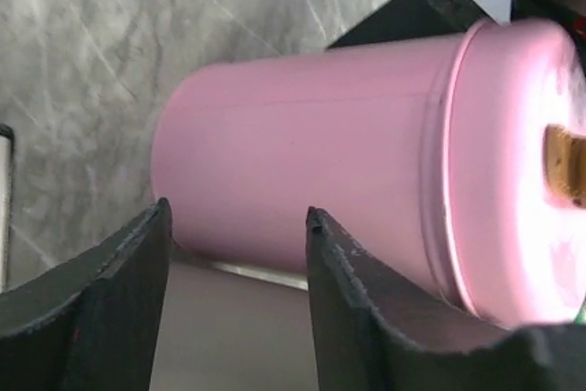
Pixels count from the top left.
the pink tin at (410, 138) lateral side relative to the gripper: right
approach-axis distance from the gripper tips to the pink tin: 2.8 cm
